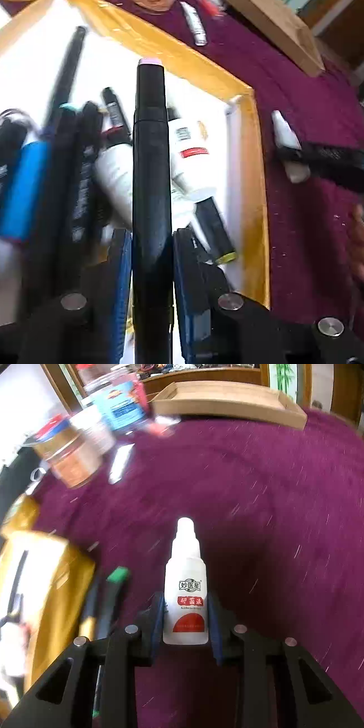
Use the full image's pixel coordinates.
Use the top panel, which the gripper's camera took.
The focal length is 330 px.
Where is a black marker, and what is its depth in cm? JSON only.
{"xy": [151, 150], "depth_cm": 13.3}
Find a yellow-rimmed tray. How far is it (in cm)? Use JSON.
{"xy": [255, 188], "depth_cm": 25.4}
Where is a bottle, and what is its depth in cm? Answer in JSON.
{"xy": [285, 131], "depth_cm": 39.6}
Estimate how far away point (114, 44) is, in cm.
32.1
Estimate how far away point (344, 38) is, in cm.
416.3
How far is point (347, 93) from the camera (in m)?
0.77
